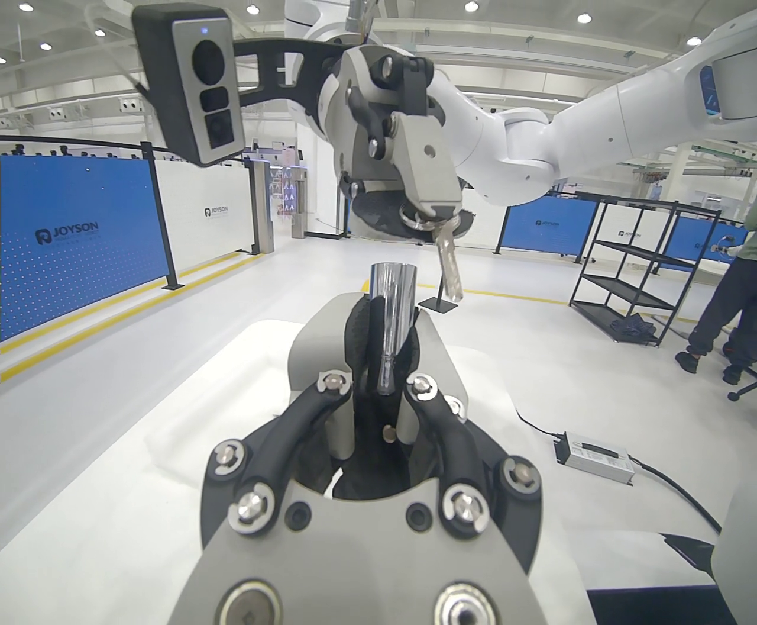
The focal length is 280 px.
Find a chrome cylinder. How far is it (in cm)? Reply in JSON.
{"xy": [392, 280], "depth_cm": 10.5}
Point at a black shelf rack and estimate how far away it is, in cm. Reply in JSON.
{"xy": [600, 313], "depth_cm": 260.2}
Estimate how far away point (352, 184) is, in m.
0.174
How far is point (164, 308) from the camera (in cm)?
218.0
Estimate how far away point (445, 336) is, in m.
2.122
